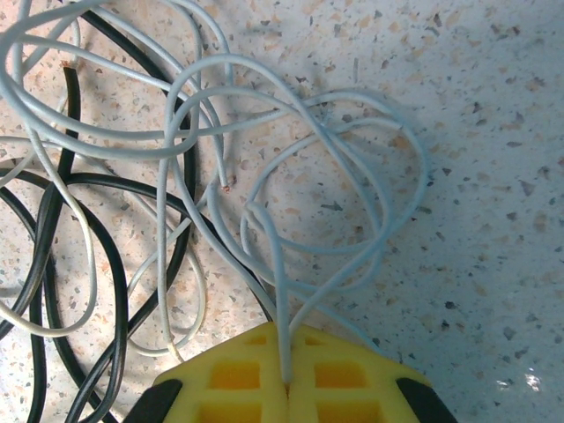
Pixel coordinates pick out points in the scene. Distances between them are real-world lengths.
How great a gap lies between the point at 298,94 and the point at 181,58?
0.04 meters

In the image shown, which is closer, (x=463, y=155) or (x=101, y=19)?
(x=463, y=155)

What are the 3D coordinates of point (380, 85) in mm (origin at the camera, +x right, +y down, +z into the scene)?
(24, -32, 84)

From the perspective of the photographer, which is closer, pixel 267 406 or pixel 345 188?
pixel 267 406

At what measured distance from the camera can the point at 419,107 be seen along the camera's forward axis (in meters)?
0.08

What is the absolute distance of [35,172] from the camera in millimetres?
117

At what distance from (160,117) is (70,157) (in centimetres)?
3.4

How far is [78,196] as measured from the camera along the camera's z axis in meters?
0.11

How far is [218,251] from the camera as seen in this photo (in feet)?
0.31

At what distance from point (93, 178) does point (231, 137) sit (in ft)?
0.15

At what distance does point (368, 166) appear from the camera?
3.40 inches

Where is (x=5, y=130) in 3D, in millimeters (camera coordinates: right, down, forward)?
(-97, -29, 119)

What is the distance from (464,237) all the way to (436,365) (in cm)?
3.4

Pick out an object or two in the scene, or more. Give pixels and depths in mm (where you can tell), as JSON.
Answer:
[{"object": "speckled tabletop", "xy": [493, 176], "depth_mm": 79}, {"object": "whitish cable", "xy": [352, 176]}]

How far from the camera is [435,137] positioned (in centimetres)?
8.2

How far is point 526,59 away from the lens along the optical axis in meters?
0.07

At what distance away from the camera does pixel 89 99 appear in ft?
0.35
